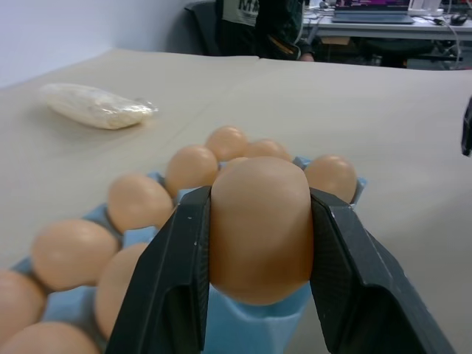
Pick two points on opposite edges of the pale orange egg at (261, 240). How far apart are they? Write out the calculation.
Real span: about 4.7 cm
Edge pixels: (261, 157), (261, 304)
Apparent span = 304 - 157 = 147 px
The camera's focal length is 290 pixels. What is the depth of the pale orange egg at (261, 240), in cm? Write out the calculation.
Distance from the camera = focal length * real span / apparent span = 290 * 4.7 / 147 = 9.3 cm
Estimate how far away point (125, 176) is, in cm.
20.0
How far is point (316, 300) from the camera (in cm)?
8.3
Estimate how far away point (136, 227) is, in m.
0.182
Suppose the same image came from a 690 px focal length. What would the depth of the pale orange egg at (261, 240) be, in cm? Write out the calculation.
Distance from the camera = focal length * real span / apparent span = 690 * 4.7 / 147 = 22.1 cm
